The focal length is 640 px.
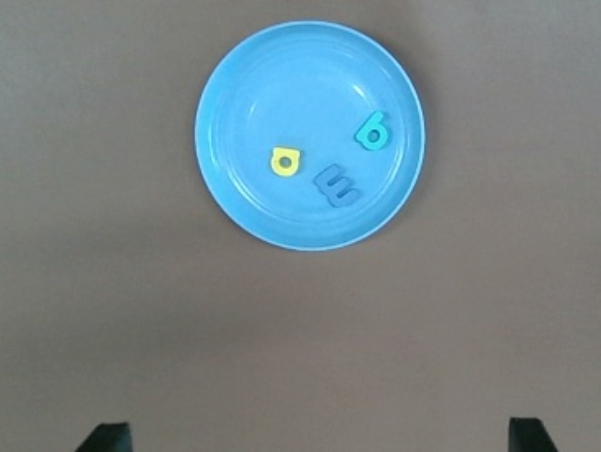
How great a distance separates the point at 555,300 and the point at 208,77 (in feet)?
1.241

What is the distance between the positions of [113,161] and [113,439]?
47.2cm

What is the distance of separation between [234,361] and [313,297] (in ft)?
0.324

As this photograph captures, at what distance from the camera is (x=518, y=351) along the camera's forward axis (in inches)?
23.34

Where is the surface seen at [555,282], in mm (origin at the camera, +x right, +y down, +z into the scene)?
(238, 53, 575)

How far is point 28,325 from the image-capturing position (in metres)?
0.632

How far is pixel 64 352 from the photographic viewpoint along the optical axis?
0.634 m

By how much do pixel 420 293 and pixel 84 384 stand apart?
0.334 meters

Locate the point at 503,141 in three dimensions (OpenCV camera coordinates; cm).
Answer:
(18.2, -7.6, 55.2)

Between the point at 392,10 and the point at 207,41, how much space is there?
0.164m

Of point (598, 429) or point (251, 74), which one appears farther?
point (598, 429)

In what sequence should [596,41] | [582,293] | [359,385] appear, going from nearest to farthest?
[596,41] → [582,293] → [359,385]

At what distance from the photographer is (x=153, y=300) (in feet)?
2.017

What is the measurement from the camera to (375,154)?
56.0 centimetres

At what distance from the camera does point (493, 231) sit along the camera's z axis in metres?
0.570

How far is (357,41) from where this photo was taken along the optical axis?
0.529 meters

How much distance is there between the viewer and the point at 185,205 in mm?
592

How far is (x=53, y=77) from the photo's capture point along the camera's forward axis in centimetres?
57.8

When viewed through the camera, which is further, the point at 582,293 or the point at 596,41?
the point at 582,293

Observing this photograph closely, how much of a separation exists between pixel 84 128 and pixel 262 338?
25.1cm

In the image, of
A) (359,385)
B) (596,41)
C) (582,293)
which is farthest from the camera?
(359,385)

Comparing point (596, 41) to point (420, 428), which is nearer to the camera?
point (596, 41)

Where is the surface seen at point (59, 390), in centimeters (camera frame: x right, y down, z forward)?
(-23.0, 15.8, 64.4)
